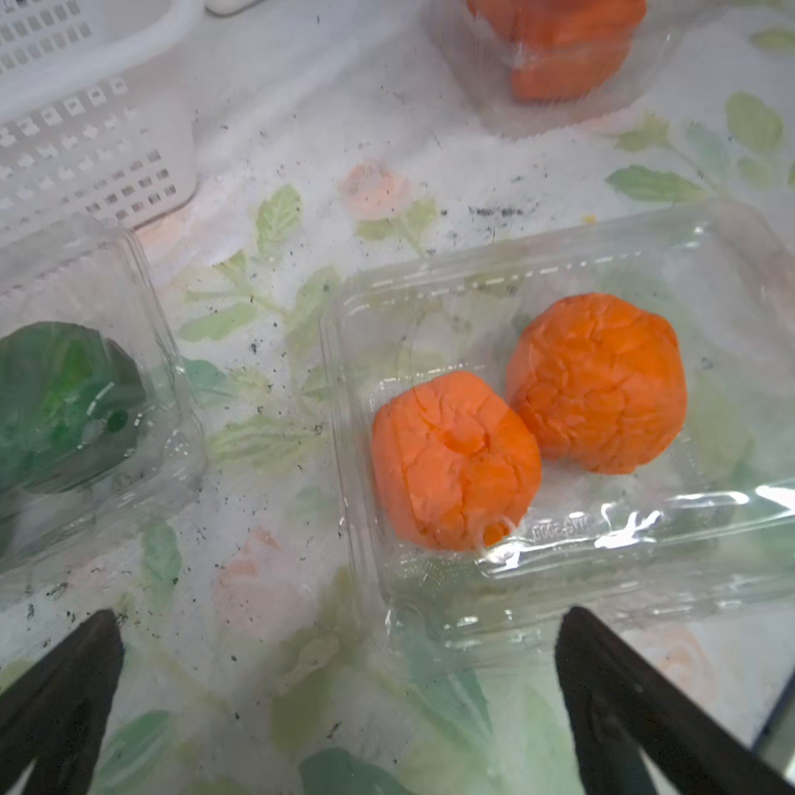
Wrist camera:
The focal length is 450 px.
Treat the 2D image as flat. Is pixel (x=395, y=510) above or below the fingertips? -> Above.
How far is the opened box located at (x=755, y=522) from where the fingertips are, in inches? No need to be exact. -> 7 inches.
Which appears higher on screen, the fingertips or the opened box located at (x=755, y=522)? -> The opened box located at (x=755, y=522).
